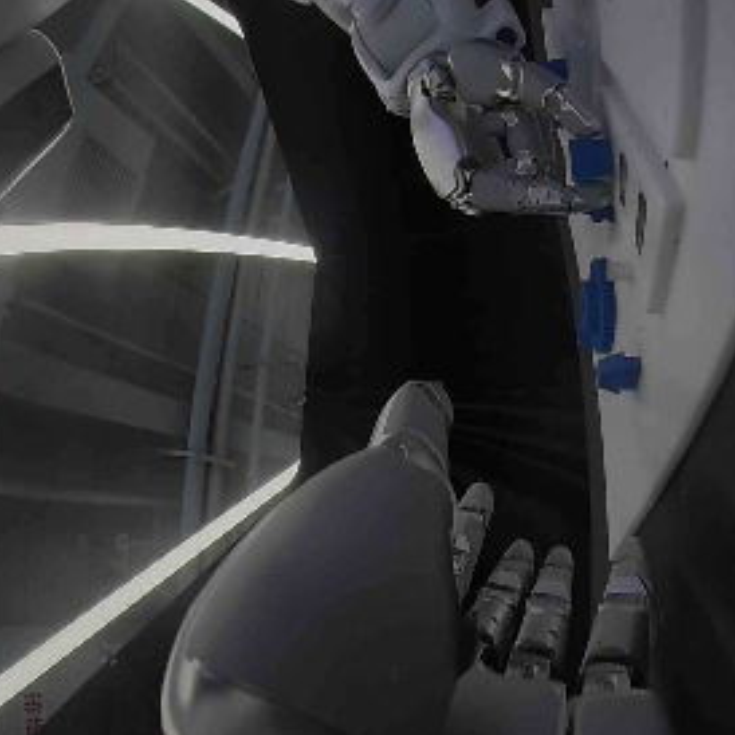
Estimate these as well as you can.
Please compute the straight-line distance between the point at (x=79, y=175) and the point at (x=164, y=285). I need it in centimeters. About 85.4 cm.
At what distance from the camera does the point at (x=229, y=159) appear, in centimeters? About 277.7 cm.
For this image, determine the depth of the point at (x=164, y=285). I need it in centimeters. About 212.1 cm.
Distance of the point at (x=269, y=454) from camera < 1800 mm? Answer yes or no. No.
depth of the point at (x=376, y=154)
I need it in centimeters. About 142.2 cm.
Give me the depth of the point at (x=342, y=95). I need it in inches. About 54.3 in.
